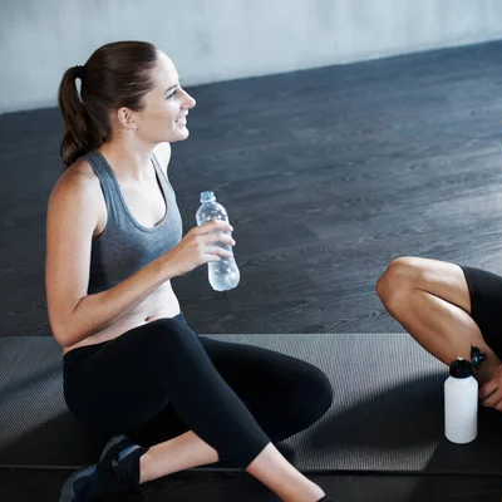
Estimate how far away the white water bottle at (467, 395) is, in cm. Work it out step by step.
Endpoints: (470, 346), (460, 444)
True span ≈ 20.2 cm
Span in pixels = √((470 − 460)² + (444 − 346)²) = 99 px
Focal length ≈ 1010 px
Distance from the camera = focal length × true span ÷ span in pixels = 1010 × 20.2 ÷ 99 = 206.1 cm
